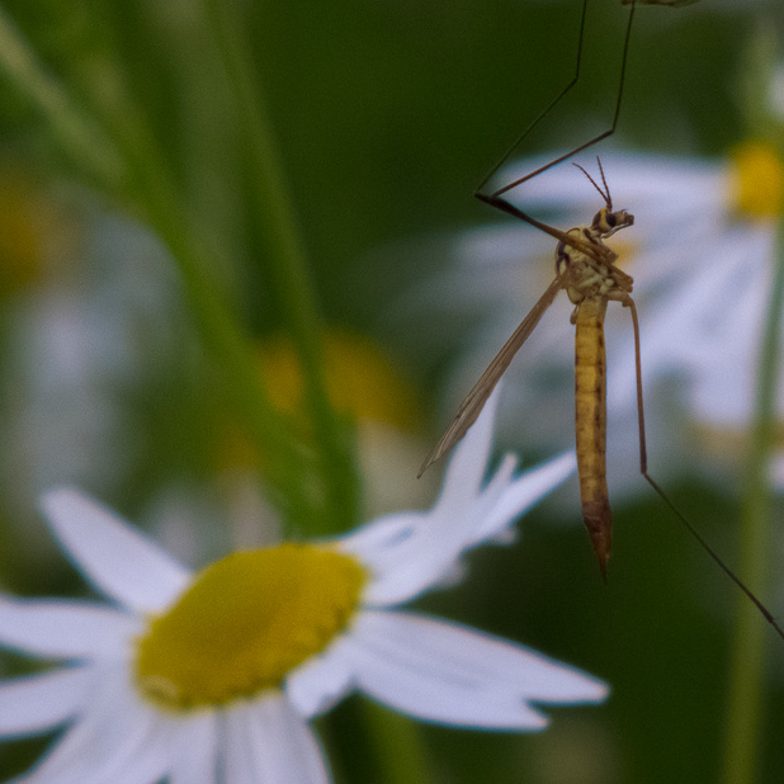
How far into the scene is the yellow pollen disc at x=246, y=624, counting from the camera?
150 millimeters.
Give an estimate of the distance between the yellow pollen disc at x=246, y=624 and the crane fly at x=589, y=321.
30 millimeters.
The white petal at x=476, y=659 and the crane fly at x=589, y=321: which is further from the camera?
The crane fly.
